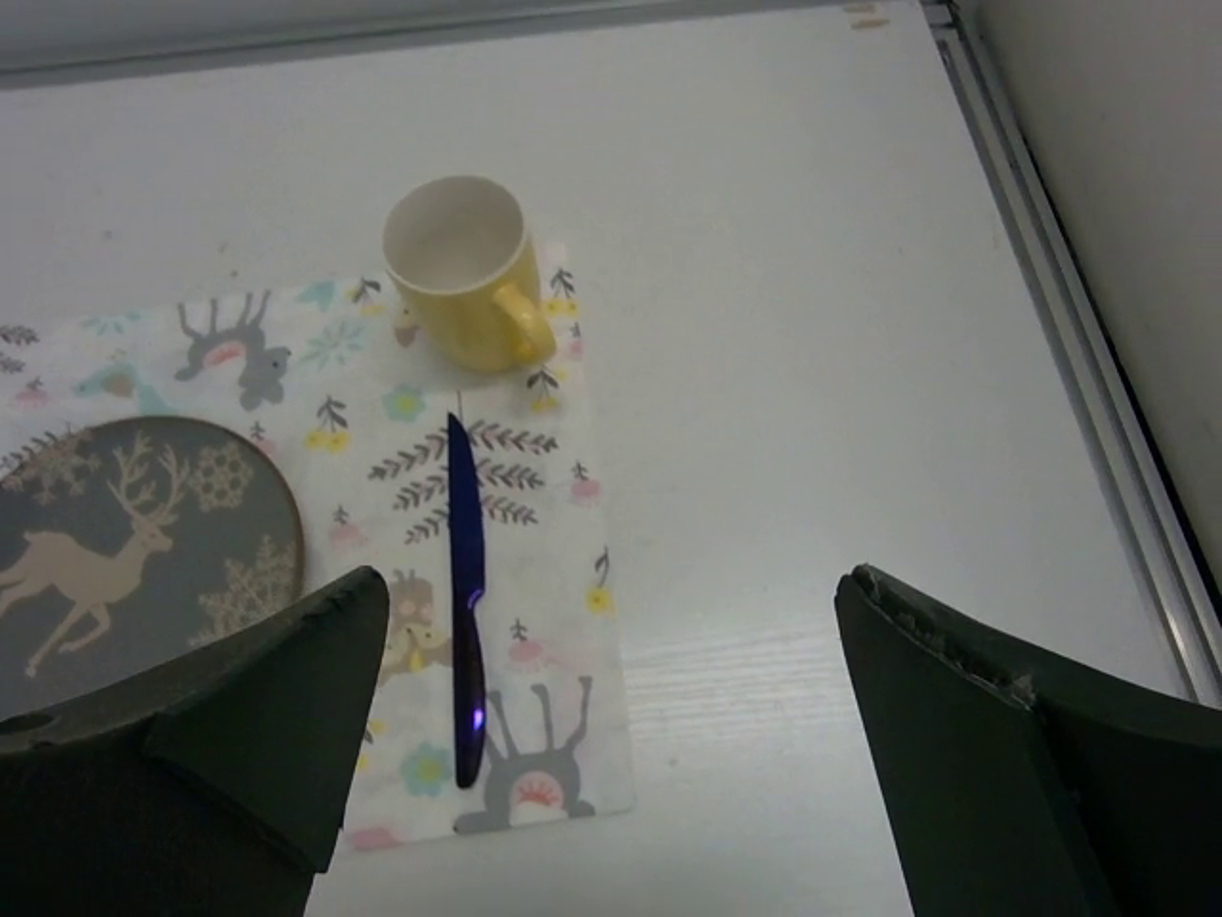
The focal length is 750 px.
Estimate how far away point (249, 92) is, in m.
0.581
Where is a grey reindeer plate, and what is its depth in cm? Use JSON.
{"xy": [149, 530], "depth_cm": 43.4}
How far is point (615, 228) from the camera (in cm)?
51.5
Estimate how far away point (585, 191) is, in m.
0.529
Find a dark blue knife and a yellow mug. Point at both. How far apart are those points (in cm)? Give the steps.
Dark blue knife: pixel (464, 486), depth ≈ 44.2 cm
Yellow mug: pixel (455, 239), depth ≈ 42.3 cm
Offset in the image plane ≈ 14.0 cm
Depth offset = 44.2 − 42.3 = 1.9 cm
Straight-line distance = √(offset in the image plane² + depth offset²) = √(14.0² + 1.9²) = 14.1 cm
